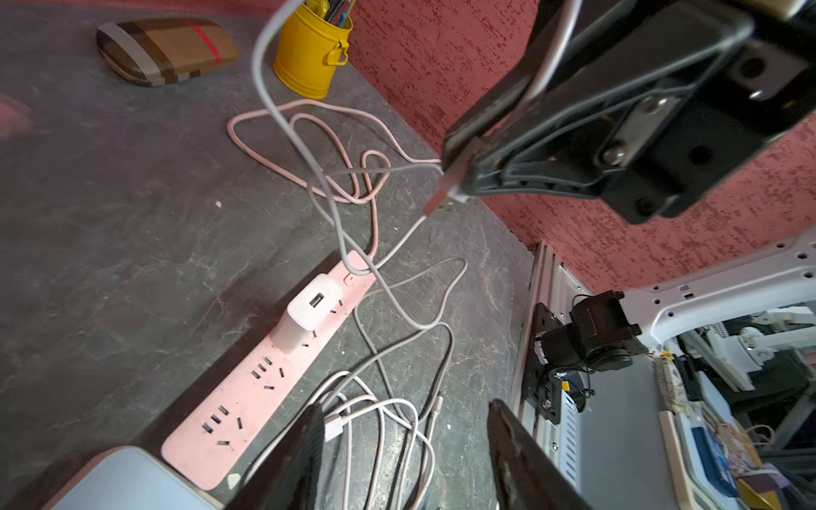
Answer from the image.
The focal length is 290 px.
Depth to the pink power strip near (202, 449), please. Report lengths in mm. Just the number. 192
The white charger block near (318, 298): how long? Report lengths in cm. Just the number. 7.0
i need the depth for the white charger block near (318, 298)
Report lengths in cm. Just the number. 22.6
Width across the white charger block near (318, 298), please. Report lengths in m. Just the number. 0.027
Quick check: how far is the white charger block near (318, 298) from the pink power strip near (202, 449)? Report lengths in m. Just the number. 0.118
